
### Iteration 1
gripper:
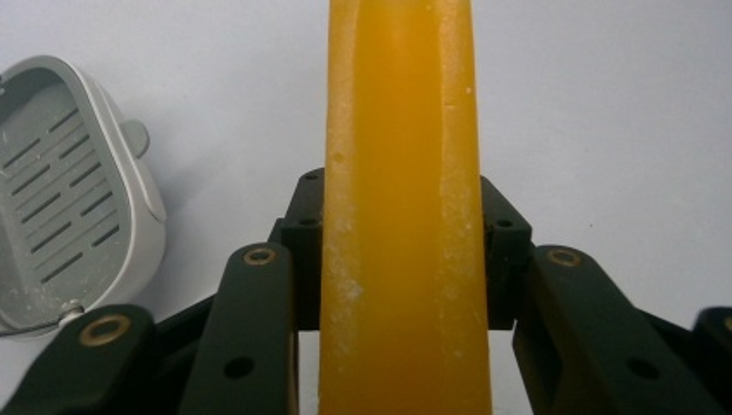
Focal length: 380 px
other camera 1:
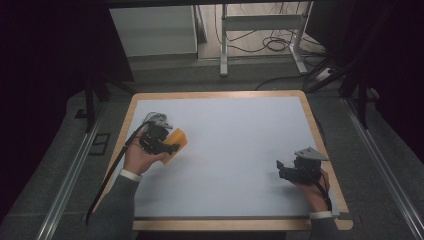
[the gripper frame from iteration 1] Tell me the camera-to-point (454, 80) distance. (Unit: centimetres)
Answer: ~7.9cm
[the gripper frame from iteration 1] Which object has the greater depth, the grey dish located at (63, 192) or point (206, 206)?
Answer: point (206, 206)

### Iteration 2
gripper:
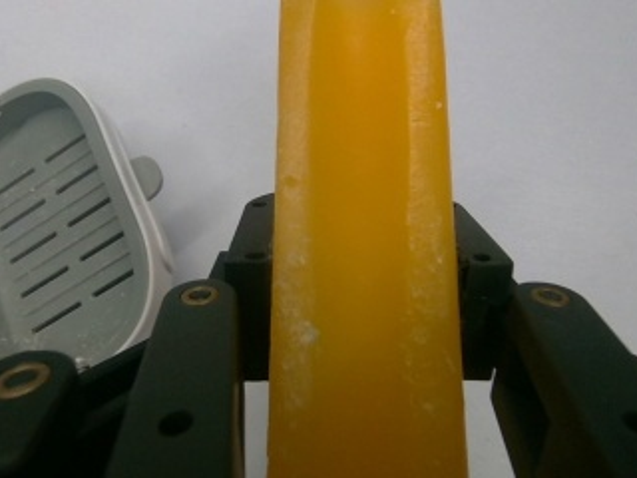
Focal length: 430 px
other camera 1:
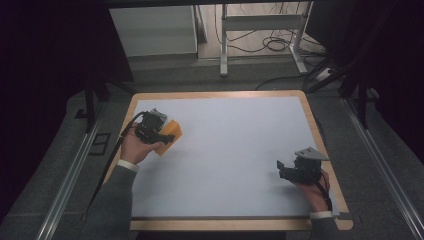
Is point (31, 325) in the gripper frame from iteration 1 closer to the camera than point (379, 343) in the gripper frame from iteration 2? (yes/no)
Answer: no
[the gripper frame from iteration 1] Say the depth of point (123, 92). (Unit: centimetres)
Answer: ~22.7cm
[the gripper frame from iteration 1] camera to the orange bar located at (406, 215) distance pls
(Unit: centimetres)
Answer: ~7.4cm
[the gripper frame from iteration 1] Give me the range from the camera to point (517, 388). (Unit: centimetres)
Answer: ~18.0cm
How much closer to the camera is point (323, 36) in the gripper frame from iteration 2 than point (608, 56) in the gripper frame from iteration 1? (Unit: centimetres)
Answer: 14.9cm
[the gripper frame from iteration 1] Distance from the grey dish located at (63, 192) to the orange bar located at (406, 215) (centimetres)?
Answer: ~18.2cm
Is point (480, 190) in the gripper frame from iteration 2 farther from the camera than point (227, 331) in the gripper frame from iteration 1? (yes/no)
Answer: yes
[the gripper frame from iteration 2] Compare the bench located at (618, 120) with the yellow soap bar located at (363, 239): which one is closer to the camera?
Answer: the yellow soap bar
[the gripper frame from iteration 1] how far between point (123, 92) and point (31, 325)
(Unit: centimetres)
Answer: ~14.0cm
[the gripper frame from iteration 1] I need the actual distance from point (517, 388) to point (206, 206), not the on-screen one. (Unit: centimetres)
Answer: ~18.6cm
